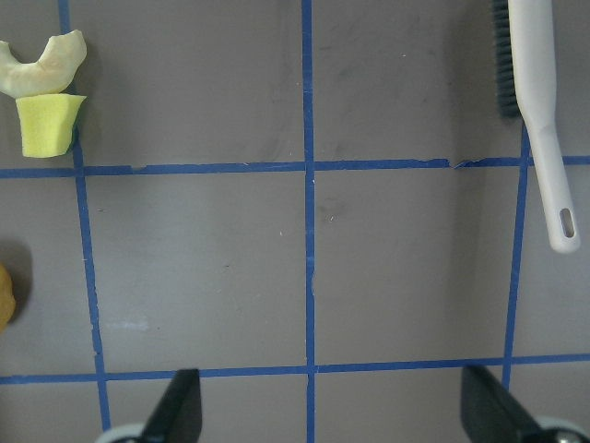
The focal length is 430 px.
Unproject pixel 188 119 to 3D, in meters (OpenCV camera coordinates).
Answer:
(-0.112, -0.107, 0.444)

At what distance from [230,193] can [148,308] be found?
161 mm

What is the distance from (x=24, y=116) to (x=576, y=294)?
24.64 inches

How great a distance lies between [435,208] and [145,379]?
1.265ft

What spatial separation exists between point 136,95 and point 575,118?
466 millimetres

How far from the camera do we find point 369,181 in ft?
1.523

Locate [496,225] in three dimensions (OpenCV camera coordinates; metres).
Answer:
(0.224, 0.003, 0.480)

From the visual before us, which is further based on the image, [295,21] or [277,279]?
[277,279]

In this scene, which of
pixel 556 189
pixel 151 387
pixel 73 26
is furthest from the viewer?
pixel 151 387

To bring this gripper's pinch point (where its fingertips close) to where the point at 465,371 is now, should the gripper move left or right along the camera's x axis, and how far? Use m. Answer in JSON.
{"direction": "right", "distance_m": 0.044}

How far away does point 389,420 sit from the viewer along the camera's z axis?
521 millimetres

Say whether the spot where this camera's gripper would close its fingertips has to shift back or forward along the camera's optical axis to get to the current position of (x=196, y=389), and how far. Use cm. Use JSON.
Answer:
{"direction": "back", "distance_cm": 2.0}

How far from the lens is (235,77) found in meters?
0.439

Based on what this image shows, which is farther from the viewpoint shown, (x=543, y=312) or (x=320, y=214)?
(x=543, y=312)

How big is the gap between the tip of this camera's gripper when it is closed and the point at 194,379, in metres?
0.051

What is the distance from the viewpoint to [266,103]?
445mm

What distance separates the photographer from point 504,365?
20.21 inches

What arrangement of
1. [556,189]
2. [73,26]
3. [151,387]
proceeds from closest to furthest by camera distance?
[556,189], [73,26], [151,387]

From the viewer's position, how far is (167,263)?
18.58 inches

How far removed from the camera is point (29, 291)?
47.1 cm

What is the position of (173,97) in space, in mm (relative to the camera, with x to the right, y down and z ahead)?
(-126, -129, 440)

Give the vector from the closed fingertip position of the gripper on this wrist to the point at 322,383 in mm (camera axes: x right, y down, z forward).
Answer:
(18, 132, 347)

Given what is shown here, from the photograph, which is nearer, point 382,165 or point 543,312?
point 382,165

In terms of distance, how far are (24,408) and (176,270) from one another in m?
0.249

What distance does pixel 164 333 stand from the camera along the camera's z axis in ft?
1.599

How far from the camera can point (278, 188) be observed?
0.461 metres

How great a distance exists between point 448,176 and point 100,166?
37.3cm
